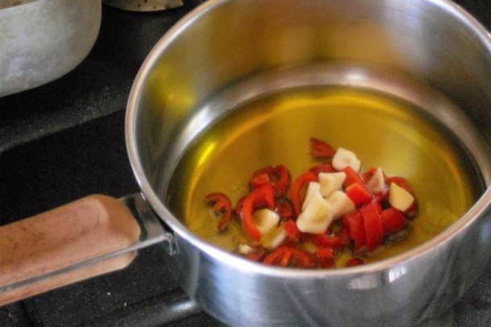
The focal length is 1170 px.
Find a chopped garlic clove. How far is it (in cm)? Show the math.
Position in the image: (315, 216)
Edge pixels: (306, 232), (323, 199)
Apparent span = sqrt((323 - 306)**2 + (232 - 199)**2) = 37 px
True span ~ 1.7 cm
Distance = focal length * true span / apparent span = 1170 * 1.7 / 37 = 53.8 cm
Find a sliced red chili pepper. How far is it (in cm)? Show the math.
Position in the image: (252, 204)
Edge pixels: (247, 233), (265, 185)
Apparent span = sqrt((265 - 247)**2 + (233 - 185)**2) = 51 px
True span ~ 2.4 cm
Distance = focal length * true span / apparent span = 1170 * 2.4 / 51 = 55.1 cm
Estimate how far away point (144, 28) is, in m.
0.616
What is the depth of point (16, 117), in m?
0.581
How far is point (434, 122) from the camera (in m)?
0.593
